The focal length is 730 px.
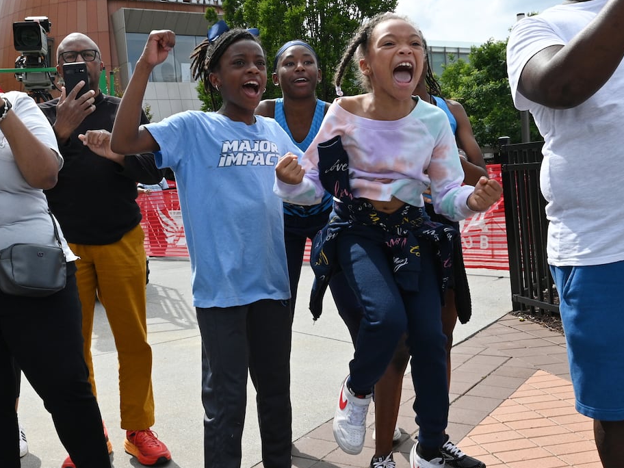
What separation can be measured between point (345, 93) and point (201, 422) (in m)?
20.8

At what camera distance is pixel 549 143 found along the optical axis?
2198mm

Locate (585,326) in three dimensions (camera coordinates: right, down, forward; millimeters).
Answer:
(787, 265, 2079)

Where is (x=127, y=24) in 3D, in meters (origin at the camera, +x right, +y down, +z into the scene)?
(-11.69, -13.32, 46.54)

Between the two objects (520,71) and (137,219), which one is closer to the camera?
(520,71)

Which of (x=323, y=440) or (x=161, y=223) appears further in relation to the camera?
(x=161, y=223)

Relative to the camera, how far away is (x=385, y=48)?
278cm

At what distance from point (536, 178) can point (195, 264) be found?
386 centimetres

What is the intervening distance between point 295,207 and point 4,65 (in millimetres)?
52019

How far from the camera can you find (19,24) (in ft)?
25.0

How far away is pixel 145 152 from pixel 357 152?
2.65ft

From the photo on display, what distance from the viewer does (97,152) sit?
282 cm

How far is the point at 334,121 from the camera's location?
2836 mm

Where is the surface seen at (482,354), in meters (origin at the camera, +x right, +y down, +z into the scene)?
(1.24, 0.88, 5.30)

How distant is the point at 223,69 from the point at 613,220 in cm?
161

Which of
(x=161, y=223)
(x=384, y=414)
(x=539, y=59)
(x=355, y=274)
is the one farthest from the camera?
(x=161, y=223)

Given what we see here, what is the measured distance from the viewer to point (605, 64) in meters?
1.83

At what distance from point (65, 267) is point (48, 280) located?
16 cm

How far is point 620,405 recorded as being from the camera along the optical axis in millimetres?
2059

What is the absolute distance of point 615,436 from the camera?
6.98ft

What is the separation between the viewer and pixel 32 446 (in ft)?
13.3

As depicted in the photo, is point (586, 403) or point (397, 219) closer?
point (586, 403)

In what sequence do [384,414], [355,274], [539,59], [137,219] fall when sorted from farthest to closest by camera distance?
[137,219]
[384,414]
[355,274]
[539,59]
